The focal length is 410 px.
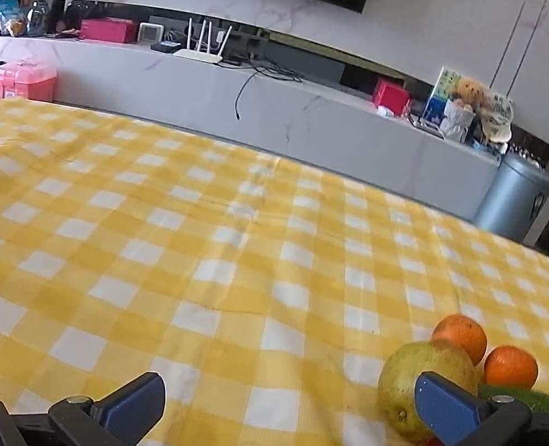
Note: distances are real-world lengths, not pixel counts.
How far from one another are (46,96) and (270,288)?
1786mm

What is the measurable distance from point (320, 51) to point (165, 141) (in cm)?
144.4

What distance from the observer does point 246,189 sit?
472 mm

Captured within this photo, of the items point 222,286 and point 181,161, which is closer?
point 222,286

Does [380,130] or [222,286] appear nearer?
[222,286]

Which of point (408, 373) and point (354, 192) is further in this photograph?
point (354, 192)

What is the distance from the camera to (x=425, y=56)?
1.679m

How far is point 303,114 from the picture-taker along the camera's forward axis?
163.7 centimetres

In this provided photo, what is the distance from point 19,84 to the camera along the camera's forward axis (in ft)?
4.964

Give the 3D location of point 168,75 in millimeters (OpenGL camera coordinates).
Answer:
(-438, 622, -1617)

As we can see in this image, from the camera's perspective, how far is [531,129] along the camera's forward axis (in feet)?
5.690

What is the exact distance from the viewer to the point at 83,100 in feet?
5.583

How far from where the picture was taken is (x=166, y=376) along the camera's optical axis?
231mm

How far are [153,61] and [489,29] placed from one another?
1477mm

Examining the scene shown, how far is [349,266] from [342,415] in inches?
6.95

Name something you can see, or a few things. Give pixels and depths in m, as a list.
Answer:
- white TV cabinet (287, 119): 1.652 m
- pear (400, 381): 0.213 m
- grey bin (514, 197): 1.433 m

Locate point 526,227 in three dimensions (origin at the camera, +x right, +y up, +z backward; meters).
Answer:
(1.024, 0.009, -1.472)

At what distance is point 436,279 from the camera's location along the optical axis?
416 millimetres
